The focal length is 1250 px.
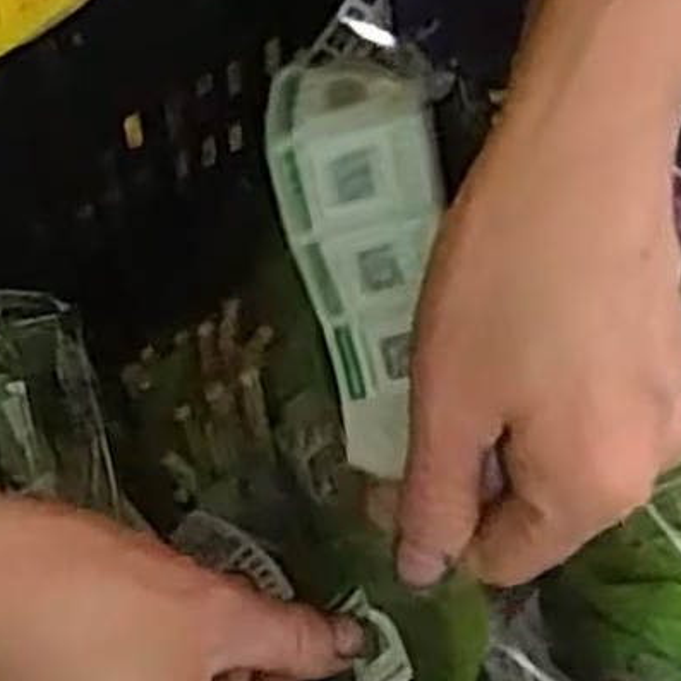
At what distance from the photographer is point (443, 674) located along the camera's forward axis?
310mm

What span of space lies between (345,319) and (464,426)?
5.5cm

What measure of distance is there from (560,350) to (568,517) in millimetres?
38

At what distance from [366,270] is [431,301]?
3.7cm

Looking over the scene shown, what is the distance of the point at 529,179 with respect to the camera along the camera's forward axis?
25.8 cm

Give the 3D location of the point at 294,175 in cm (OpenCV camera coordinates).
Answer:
(-1.1, -4.0, 30.6)

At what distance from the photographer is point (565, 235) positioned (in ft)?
0.841

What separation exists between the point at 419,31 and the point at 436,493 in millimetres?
110

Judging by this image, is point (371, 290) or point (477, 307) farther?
point (371, 290)

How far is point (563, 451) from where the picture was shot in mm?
267

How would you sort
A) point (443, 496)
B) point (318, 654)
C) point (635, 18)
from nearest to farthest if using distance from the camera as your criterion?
1. point (635, 18)
2. point (443, 496)
3. point (318, 654)

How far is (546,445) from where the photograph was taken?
0.268 meters

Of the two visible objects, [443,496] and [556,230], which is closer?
[556,230]

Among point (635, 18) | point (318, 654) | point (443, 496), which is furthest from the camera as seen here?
point (318, 654)

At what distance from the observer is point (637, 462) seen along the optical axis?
0.894ft

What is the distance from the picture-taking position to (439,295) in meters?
0.272

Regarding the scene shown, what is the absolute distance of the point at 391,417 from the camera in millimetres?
316

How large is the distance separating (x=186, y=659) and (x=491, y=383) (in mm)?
98

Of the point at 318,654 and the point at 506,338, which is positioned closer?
the point at 506,338

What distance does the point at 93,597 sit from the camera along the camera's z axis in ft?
0.911

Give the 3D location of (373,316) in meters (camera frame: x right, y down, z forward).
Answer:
(0.008, -0.006, 0.312)

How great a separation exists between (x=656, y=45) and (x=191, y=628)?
16.4 cm

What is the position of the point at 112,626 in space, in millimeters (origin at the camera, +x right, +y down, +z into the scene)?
(-52, 65, 278)
